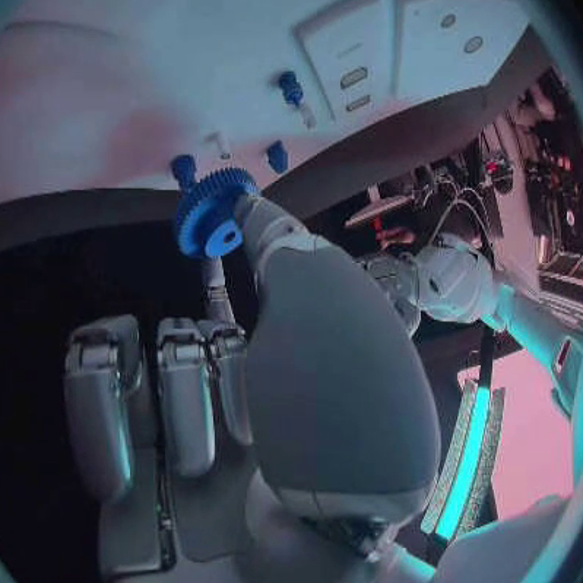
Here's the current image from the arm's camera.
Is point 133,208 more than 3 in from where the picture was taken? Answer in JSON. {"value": true}
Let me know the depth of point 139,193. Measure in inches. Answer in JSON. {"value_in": 6.1}
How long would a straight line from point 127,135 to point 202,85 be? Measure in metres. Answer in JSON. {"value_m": 0.056}
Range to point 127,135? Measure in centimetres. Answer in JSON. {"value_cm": 8.5}
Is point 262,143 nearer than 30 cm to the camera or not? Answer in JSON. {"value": true}
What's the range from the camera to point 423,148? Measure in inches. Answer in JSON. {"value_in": 13.5}
